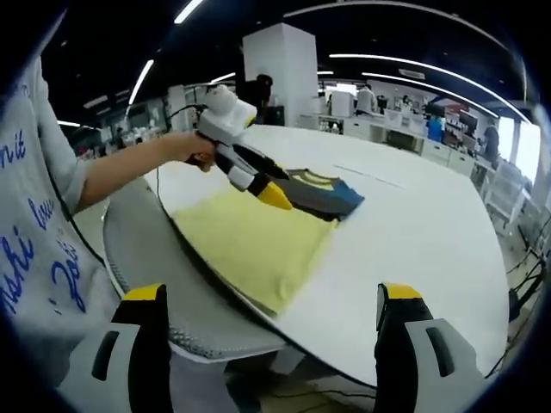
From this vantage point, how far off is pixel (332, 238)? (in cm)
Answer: 34.7
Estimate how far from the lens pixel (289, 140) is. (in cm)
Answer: 103.1
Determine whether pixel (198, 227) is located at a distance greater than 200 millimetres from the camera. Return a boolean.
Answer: True
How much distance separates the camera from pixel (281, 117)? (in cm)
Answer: 281.4
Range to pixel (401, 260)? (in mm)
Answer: 274
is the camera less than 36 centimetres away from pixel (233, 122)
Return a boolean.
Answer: True
